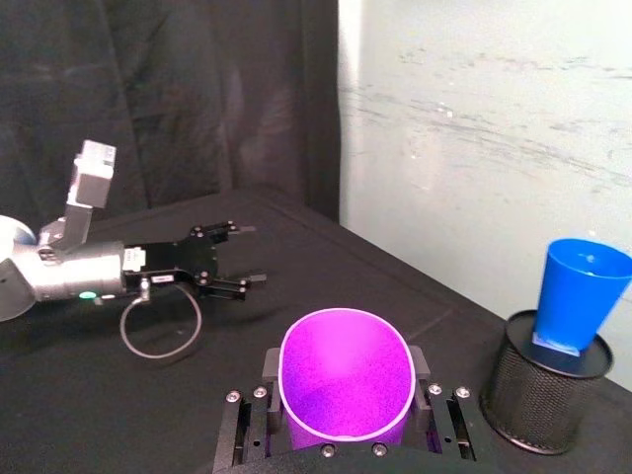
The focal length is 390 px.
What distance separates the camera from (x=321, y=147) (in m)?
0.982

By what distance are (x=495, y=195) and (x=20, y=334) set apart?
2.643 feet

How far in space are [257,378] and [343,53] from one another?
84.2 cm

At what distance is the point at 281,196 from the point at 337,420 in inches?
29.05

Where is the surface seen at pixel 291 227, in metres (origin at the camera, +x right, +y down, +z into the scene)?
(-0.045, -0.019, 0.744)

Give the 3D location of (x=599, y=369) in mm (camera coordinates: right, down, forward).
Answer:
(229, 106, 310)

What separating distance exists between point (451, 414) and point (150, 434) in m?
0.331

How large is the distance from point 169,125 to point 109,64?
0.489ft

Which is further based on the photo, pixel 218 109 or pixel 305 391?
pixel 218 109

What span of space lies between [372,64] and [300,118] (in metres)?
0.225

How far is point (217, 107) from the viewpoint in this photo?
0.837 m

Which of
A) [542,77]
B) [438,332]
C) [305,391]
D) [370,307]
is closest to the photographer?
[305,391]

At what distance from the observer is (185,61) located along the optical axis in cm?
76.2

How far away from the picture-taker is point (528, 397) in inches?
13.17

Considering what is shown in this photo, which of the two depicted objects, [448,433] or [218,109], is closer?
[448,433]

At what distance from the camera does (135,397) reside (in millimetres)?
402

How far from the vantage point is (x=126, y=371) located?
16.97 inches

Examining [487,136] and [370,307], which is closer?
[370,307]

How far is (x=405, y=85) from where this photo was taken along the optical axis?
878mm

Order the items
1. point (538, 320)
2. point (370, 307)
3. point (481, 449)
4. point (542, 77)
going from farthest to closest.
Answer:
1. point (542, 77)
2. point (370, 307)
3. point (538, 320)
4. point (481, 449)

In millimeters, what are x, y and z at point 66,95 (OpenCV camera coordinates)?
(-428, -246, 663)

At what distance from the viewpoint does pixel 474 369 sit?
0.434m

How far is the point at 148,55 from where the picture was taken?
2.361 ft
